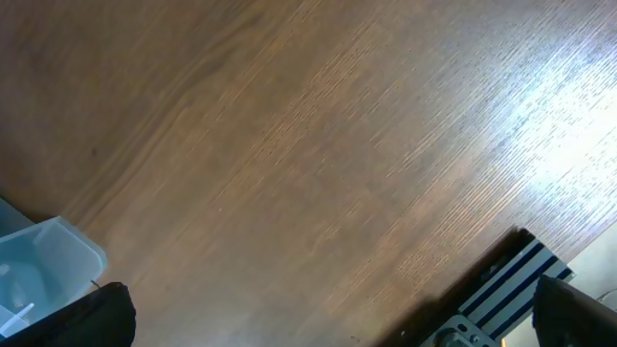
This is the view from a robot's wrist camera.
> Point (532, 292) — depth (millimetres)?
375 mm.
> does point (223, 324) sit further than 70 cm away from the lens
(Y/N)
N.
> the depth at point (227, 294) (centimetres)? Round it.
41 cm.
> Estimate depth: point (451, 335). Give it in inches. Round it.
15 in.
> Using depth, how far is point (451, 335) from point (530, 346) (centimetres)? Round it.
10 cm.
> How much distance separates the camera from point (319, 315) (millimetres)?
414 mm.
